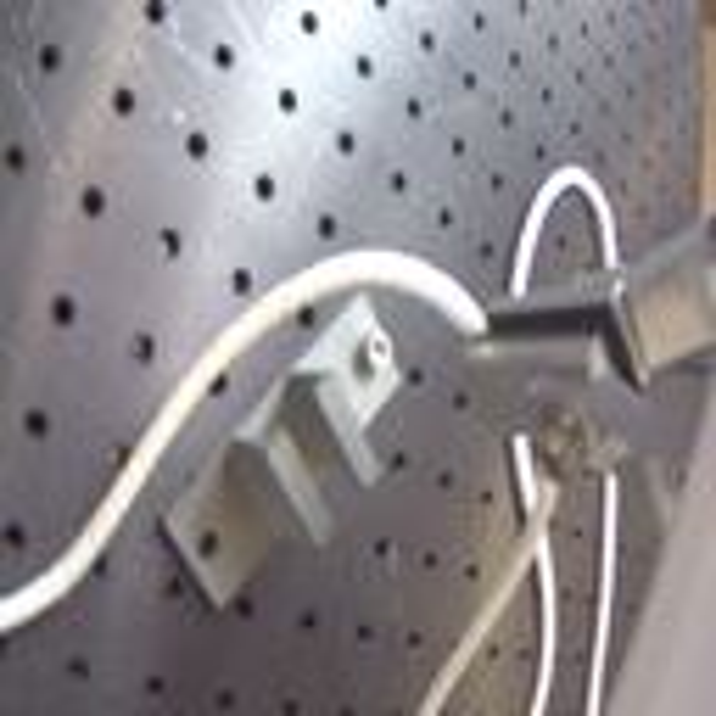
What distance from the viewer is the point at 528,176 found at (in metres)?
0.25

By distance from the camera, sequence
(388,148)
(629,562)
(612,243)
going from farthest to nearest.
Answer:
1. (629,562)
2. (612,243)
3. (388,148)

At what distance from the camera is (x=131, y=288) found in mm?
156

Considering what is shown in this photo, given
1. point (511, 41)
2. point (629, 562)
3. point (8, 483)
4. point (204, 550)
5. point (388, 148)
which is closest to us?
point (8, 483)

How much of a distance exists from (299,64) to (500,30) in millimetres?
109

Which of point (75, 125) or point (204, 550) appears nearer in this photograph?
point (75, 125)

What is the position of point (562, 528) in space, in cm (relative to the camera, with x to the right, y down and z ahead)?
(9.7, 6.1, 27.2)

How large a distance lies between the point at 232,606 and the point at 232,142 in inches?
4.25

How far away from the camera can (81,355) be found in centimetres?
14.8

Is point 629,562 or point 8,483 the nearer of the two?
point 8,483

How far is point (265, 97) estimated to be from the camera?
7.05 inches

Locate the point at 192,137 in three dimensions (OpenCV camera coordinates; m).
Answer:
(-0.052, -0.052, 0.171)

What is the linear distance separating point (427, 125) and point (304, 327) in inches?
3.06

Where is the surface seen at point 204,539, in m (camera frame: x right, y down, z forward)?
(-0.049, 0.041, 0.173)

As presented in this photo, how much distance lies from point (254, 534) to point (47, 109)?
0.365ft

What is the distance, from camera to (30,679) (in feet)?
0.45

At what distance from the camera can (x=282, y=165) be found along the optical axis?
18.3cm

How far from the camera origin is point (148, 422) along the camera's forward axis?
0.16 meters

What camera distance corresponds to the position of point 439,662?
0.23 m

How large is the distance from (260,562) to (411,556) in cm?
6.2

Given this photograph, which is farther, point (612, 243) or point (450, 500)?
point (612, 243)

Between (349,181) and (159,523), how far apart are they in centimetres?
10.5

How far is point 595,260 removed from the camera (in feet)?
0.94
